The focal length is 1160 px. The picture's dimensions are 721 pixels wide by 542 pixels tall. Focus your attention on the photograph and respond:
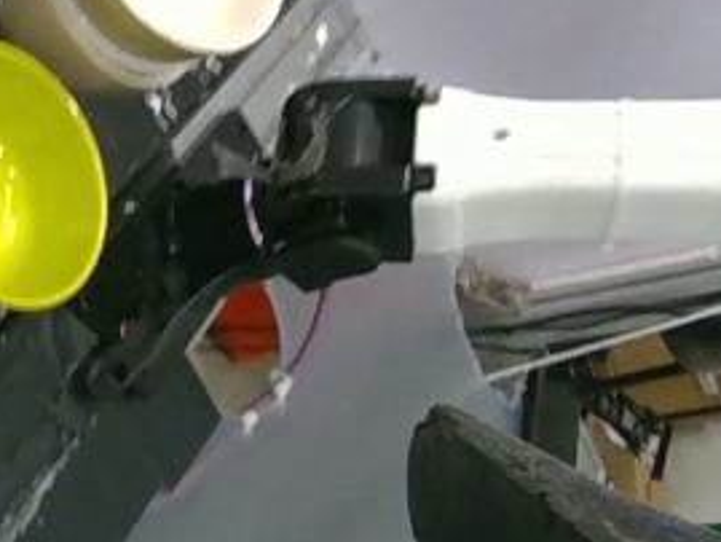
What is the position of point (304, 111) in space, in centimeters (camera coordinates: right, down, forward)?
(-2.9, -7.6, 56.1)

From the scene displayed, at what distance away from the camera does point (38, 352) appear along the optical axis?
0.524m

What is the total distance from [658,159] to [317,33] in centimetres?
34.4

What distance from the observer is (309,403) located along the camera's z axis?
710 mm

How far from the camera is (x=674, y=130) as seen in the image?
0.537 m

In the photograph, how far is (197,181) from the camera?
0.646m

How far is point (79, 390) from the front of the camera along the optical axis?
1.777ft

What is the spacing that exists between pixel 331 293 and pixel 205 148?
5.60 inches

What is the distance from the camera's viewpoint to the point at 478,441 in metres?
0.130

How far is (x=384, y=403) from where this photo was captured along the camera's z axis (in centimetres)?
78.7

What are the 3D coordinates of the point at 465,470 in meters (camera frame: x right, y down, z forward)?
(0.011, 0.022, 0.132)

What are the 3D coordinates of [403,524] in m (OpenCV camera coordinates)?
(0.024, 0.163, 0.772)

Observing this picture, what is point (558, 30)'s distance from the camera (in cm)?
82.2

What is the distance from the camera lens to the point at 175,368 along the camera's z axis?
60.6cm
